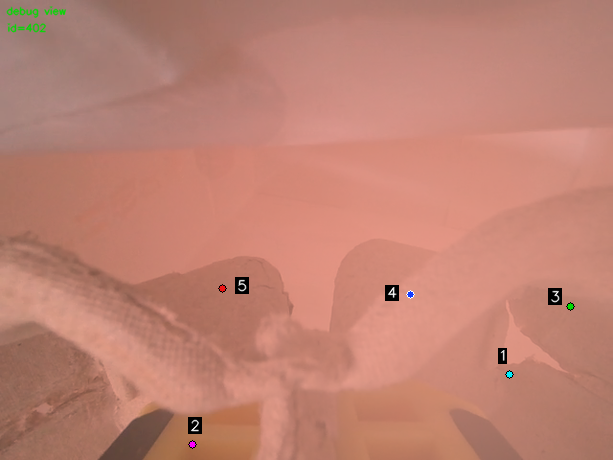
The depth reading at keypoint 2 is 5.5 cm.
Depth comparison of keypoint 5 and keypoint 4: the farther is keypoint 5.
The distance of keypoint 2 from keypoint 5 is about 3.2 cm.
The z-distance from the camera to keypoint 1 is 10.0 cm.
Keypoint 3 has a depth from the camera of 8.8 cm.
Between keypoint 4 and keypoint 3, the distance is 5.7 cm.
